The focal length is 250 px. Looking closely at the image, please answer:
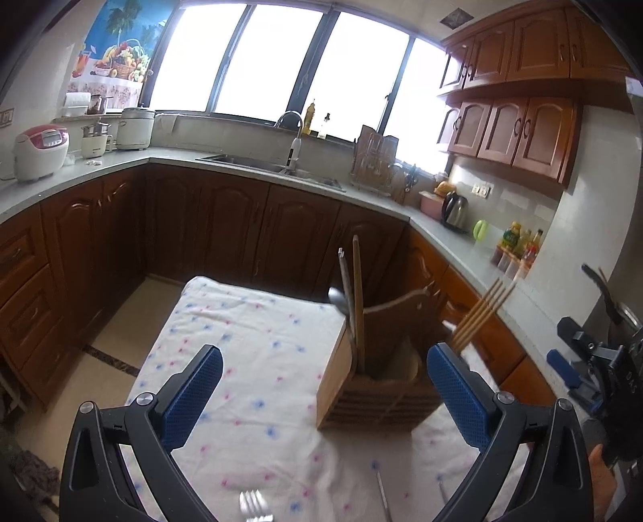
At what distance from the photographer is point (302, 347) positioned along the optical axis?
1.050 feet

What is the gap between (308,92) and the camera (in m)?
1.25

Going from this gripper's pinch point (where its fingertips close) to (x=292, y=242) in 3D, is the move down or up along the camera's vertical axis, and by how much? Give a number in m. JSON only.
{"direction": "up", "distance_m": 0.146}

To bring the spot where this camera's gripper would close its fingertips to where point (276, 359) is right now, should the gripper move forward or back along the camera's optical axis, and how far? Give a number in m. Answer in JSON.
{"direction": "forward", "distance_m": 0.160}

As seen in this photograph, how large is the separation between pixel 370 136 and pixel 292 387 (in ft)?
4.40

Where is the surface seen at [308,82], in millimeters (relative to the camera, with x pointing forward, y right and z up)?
(1218, -81, 1102)

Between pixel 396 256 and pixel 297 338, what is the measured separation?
80.9 centimetres

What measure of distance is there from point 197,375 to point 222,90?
175.7 centimetres

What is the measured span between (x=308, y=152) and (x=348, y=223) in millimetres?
605

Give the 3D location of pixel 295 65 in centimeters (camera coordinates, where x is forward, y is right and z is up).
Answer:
(118.6, -15.9, 124.0)

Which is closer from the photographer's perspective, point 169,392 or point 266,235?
point 169,392

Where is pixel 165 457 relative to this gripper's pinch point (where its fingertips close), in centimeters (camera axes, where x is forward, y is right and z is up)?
(-9.1, -3.7, -1.0)

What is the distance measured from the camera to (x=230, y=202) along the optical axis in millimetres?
1001

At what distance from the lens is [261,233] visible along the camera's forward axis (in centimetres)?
105.9

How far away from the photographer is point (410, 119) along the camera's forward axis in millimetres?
1275

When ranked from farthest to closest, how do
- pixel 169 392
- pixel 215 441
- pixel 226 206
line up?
pixel 226 206 > pixel 215 441 > pixel 169 392

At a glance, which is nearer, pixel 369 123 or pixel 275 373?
pixel 275 373

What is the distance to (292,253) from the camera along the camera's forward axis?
108.7 cm

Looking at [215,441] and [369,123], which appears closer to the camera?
[215,441]

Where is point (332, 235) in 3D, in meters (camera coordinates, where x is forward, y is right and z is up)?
(1.039, 0.045, 0.135)

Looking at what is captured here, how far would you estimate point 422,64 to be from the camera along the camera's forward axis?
1.11m

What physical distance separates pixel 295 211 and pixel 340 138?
2.028 feet

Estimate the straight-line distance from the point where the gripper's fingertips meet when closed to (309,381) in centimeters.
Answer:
17.0

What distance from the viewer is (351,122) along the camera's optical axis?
52.04 inches

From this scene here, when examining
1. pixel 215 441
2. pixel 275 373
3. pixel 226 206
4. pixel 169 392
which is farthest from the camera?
pixel 226 206

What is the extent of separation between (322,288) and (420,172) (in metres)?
0.90

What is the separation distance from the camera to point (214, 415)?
19.9 centimetres
